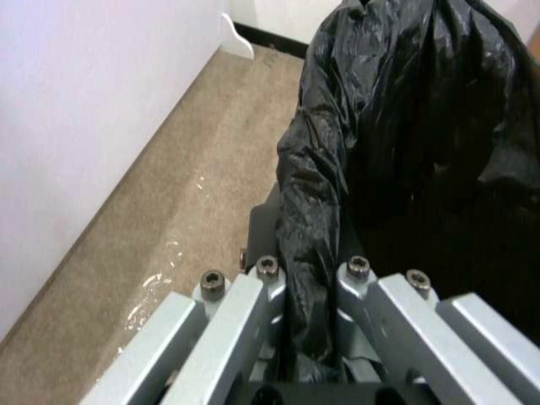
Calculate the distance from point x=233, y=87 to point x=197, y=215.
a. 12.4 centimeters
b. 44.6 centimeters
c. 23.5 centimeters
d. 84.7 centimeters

b.

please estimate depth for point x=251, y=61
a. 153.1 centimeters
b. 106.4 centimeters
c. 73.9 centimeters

b.

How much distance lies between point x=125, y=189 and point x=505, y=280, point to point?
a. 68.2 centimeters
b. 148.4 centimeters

a.

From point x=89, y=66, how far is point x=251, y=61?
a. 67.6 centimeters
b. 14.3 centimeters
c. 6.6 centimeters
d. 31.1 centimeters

a.

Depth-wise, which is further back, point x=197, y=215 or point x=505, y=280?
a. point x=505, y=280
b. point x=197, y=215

b.

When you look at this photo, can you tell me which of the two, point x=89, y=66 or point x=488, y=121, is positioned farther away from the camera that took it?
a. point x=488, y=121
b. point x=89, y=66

b.

